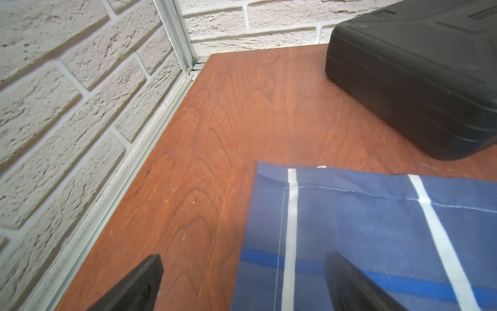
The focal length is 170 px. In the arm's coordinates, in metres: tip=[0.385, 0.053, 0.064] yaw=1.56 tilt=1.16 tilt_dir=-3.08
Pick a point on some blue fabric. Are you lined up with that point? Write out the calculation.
Blue fabric: at (361, 216)
Where the gripper would land if it went straight down: (257, 272)
Gap right in the image ~ 0.091 m
Gap up in the image ~ 0.036 m
Image right, in the arm's axes = (cos(yaw), sin(yaw)) = (cos(1.56), sin(1.56)) = (0.011, 1.000)
Image up, in the arm's axes = (-sin(yaw), cos(yaw)) = (-1.000, 0.011)
Move = gap right * image right + gap up * image up = 0.091 * (0.011, 1.000) + 0.036 * (-1.000, 0.011) = (-0.035, 0.091) m
New position = tip + move = (0.385, 0.053) + (-0.035, 0.091) = (0.350, 0.144) m
Distance to move = sqrt((-0.035)**2 + 0.091**2) = 0.097 m
Lined up (within 0.02 m)? 0.097 >= 0.02, so no
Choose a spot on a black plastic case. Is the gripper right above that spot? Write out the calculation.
Black plastic case: at (411, 57)
Where the gripper would land if it went straight down: (257, 272)
Gap right in the image ~ 0.155 m
Gap up in the image ~ 0.144 m
Image right, in the arm's axes = (cos(yaw), sin(yaw)) = (cos(1.56), sin(1.56)) = (0.011, 1.000)
Image up, in the arm's axes = (-sin(yaw), cos(yaw)) = (-1.000, 0.011)
Move = gap right * image right + gap up * image up = 0.155 * (0.011, 1.000) + 0.144 * (-1.000, 0.011) = (-0.142, 0.157) m
New position = tip + move = (0.385, 0.053) + (-0.142, 0.157) = (0.243, 0.210) m
Distance to move = sqrt((-0.142)**2 + 0.157**2) = 0.212 m
Lined up (within 0.02 m)? 0.212 >= 0.02, so no
